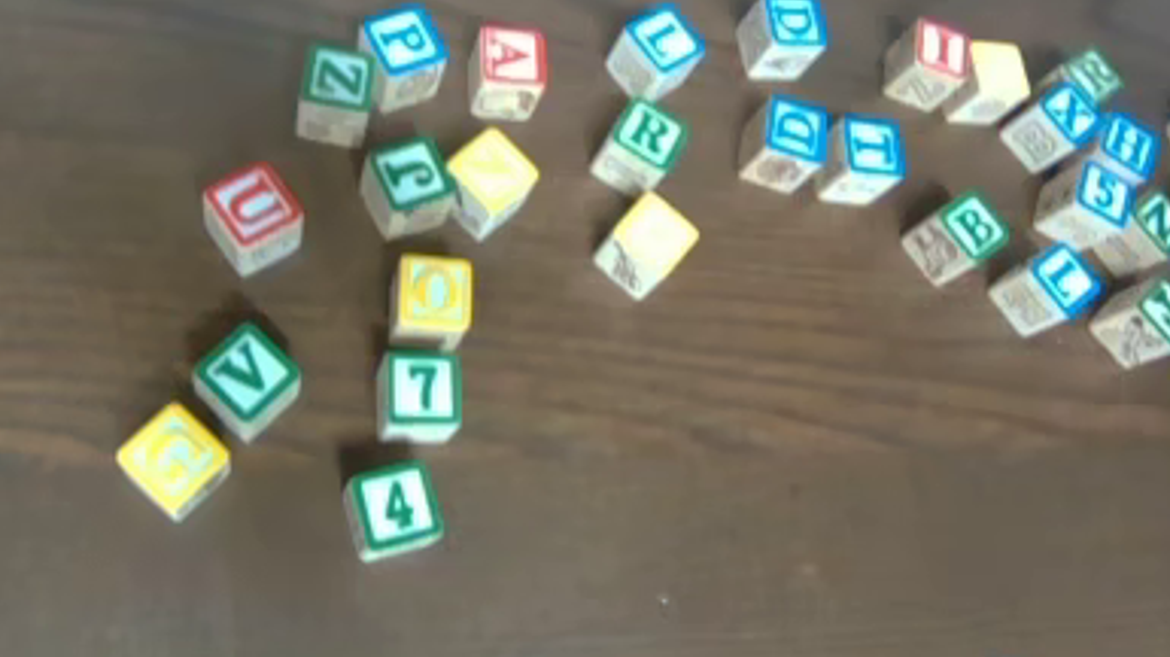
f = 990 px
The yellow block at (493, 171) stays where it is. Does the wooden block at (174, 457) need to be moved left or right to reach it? right
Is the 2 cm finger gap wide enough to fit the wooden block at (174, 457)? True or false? false
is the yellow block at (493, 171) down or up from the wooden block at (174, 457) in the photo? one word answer up
